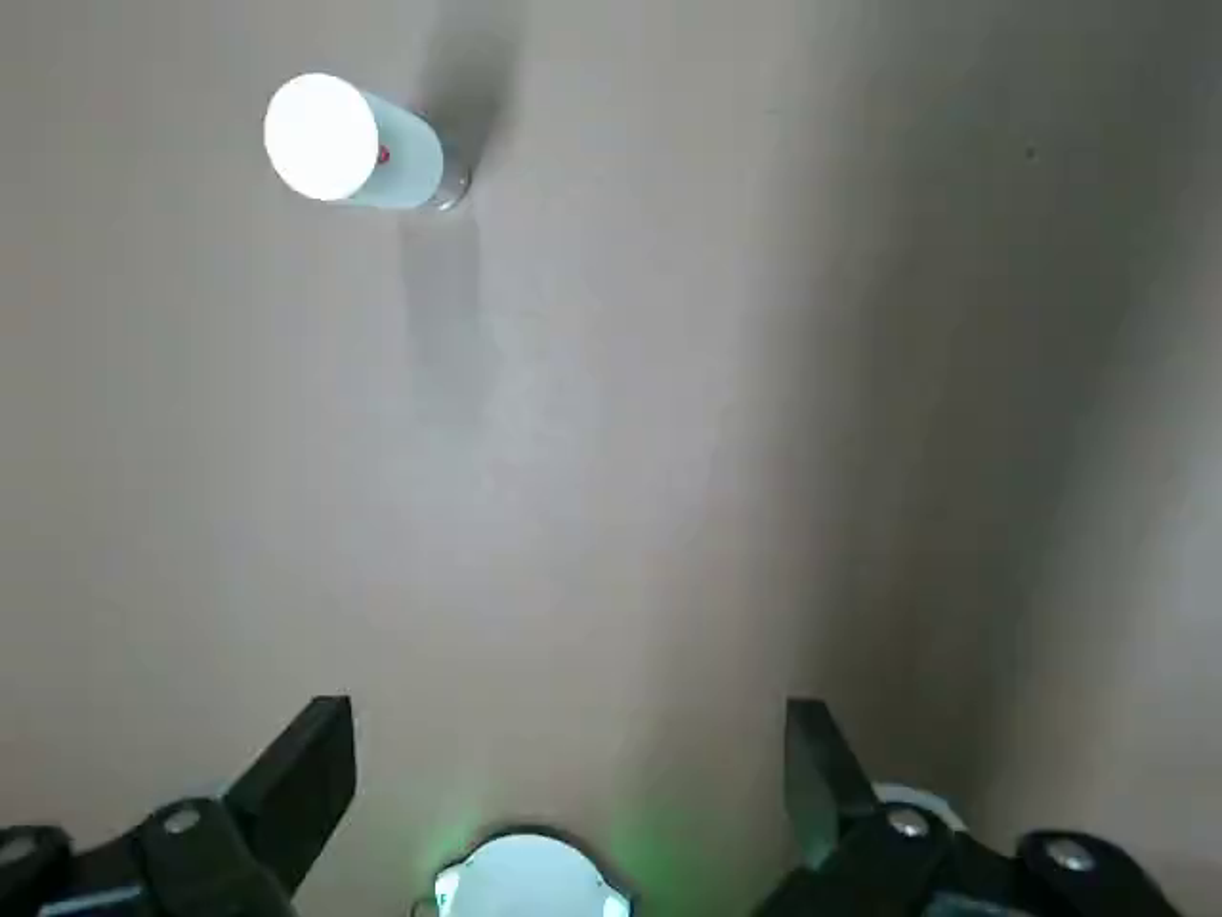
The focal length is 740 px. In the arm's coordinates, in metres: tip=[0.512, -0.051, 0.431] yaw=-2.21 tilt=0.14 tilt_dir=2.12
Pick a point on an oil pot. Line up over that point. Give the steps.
Oil pot: at (358, 144)
Going straight down, the gripper lands at: (643, 390)
Error right in the image ≈ -0.138 m
Error up in the image ≈ 0.153 m
Image right, in the arm's axes = (cos(yaw), sin(yaw)) = (cos(-2.21), sin(-2.21)) = (-0.597, -0.803)
Image up, in the arm's axes = (-sin(yaw), cos(yaw)) = (0.803, -0.597)
Move = error right × image right + error up × image up = -0.138 × (-0.597, -0.803) + 0.153 × (0.803, -0.597) = (0.205, 0.019) m
Goal = tip + move = (0.512, -0.051) + (0.205, 0.019) = (0.717, -0.032) m
Length of the move = √(0.205² + 0.019²) = 0.206 m
Lined up already (within 0.02 m)? 0.206 ≥ 0.02, so no
